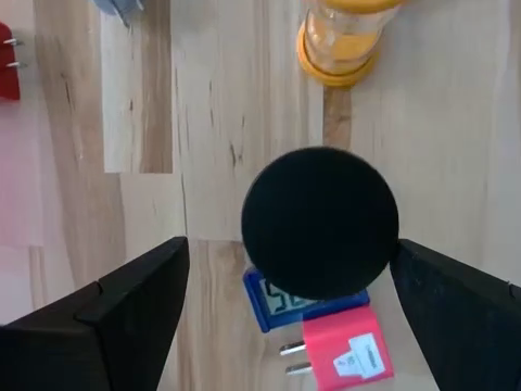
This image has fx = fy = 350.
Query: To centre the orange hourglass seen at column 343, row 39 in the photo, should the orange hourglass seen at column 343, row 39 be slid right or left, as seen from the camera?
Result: left
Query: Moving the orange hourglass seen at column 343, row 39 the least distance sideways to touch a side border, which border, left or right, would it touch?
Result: right
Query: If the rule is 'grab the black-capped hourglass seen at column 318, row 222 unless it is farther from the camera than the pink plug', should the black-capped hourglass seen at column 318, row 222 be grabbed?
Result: yes
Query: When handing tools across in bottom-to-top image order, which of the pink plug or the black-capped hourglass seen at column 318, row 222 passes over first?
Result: the pink plug
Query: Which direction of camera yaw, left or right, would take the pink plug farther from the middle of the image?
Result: left
